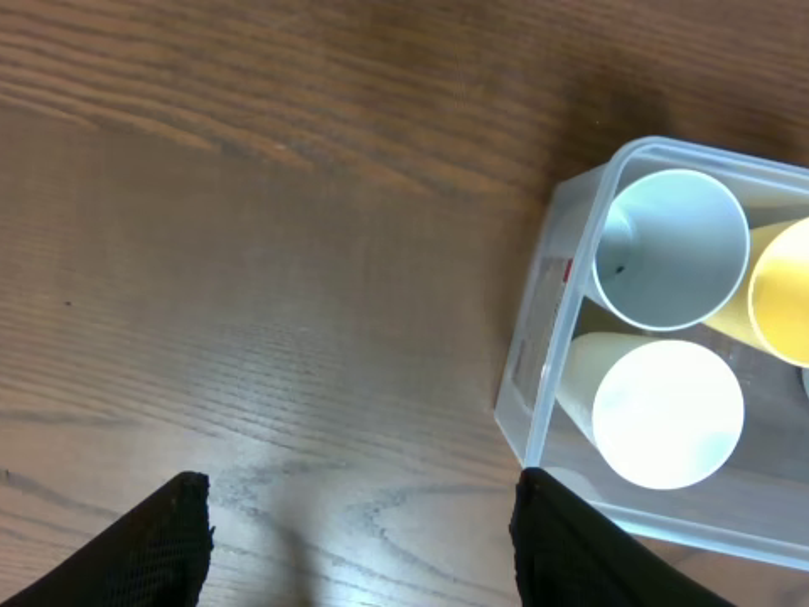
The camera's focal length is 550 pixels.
Reaching the container @ <774, 511> means the fingers travel 296 mm to the right, 223 mm down and 205 mm forward.
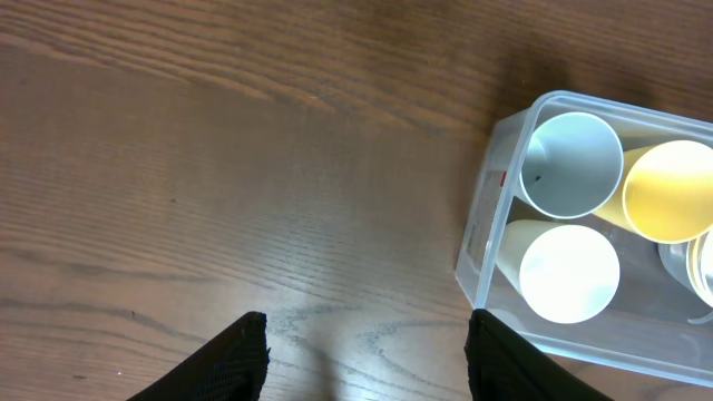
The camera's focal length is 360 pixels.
Reaching the container @ <640, 338> means the fingers travel 295 mm to the right, 223 mm down and 204 mm forward.
